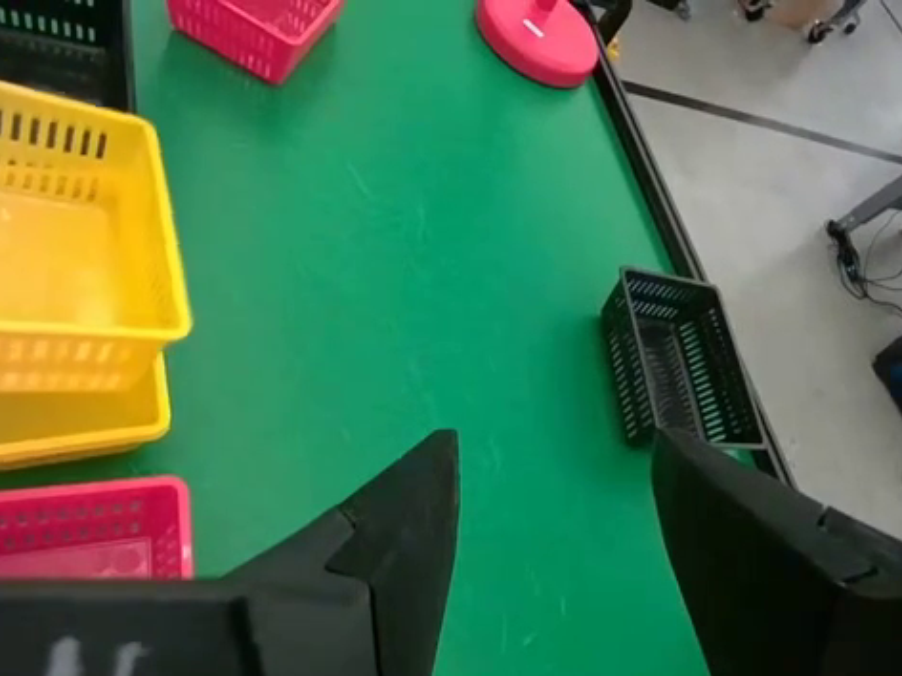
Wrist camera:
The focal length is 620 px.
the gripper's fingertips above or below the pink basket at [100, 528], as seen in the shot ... Above.
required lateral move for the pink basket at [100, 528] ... Left.
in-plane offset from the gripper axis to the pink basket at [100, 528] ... Left 19.9 cm, down 12.9 cm.
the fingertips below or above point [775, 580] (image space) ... Above.
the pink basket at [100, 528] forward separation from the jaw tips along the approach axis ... 14.5 cm.
